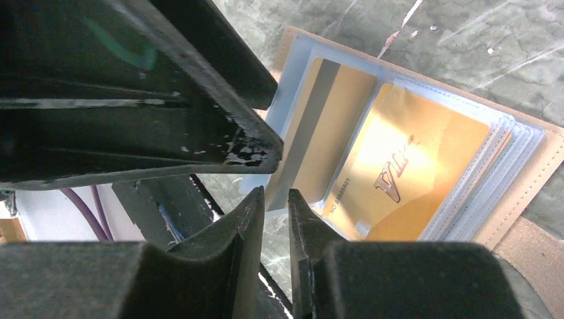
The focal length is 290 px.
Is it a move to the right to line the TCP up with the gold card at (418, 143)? Yes.
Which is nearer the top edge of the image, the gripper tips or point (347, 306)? The gripper tips.
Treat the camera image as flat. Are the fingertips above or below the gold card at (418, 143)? Below.
